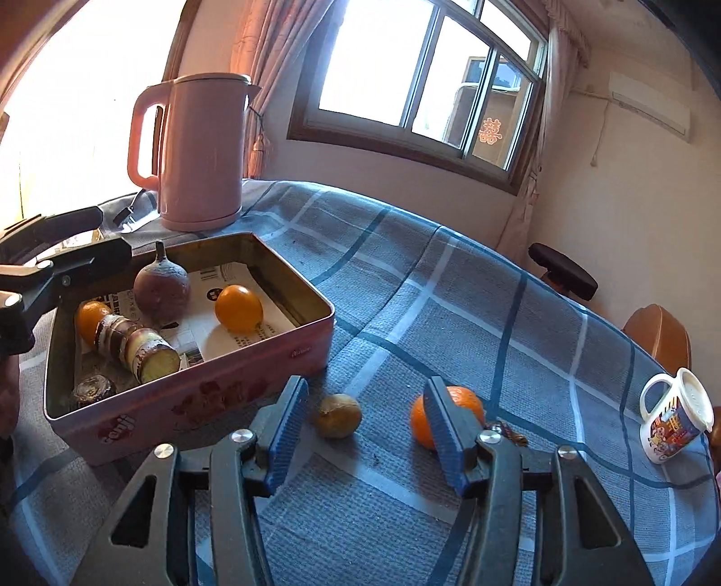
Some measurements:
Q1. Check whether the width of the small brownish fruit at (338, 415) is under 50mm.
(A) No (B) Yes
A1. B

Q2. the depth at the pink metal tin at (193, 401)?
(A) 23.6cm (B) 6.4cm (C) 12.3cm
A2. C

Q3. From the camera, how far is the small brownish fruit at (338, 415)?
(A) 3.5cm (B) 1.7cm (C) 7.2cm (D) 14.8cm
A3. D

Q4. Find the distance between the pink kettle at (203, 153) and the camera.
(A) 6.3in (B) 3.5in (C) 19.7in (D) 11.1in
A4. D

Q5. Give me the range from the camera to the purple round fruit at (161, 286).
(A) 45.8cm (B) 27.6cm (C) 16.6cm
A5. C

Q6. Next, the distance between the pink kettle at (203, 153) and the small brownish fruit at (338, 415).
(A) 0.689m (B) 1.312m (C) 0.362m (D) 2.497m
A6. C

